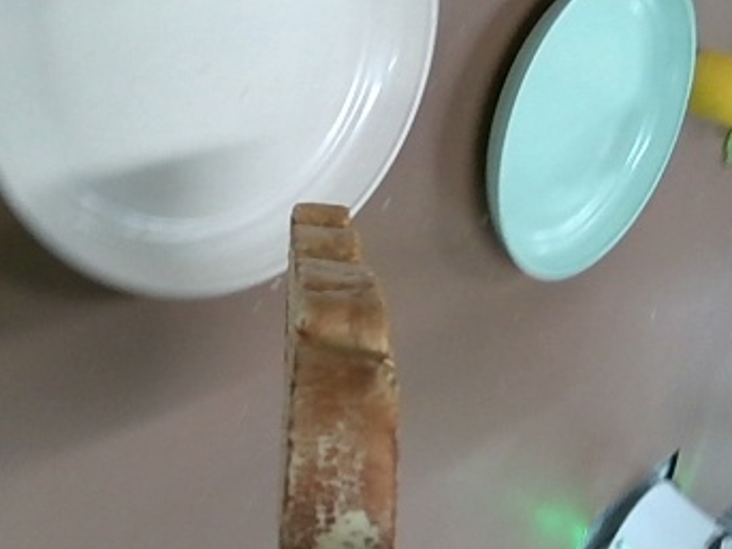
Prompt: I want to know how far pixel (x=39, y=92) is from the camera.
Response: ~27.9 centimeters

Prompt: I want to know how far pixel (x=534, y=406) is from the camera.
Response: ~66.6 centimeters

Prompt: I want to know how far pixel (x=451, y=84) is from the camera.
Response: ~44.1 centimeters

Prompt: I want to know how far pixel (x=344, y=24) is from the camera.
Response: ~35.9 centimeters

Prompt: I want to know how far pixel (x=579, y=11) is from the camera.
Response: ~47.8 centimeters

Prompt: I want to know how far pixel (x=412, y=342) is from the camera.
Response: ~50.9 centimeters

